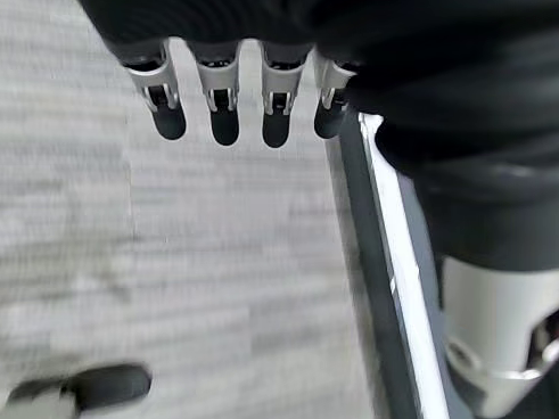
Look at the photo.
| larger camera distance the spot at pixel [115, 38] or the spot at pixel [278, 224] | spot at pixel [278, 224] |
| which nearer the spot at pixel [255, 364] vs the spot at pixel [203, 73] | spot at pixel [203, 73] |
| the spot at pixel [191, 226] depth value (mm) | 647 |
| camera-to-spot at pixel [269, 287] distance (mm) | 679 |
